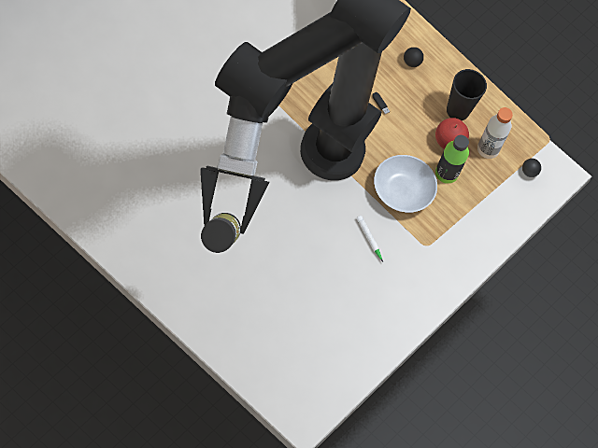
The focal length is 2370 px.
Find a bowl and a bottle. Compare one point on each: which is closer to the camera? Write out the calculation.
Bowl: at (405, 183), depth ≈ 484.1 cm
Bottle: at (220, 232), depth ≈ 425.4 cm
Compare the depths: 425.4 < 484.1
Answer: bottle
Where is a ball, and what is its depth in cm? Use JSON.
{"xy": [413, 57], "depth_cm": 493.5}
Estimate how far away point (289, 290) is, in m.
4.696
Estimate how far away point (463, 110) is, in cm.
488.0
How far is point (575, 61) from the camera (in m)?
5.774
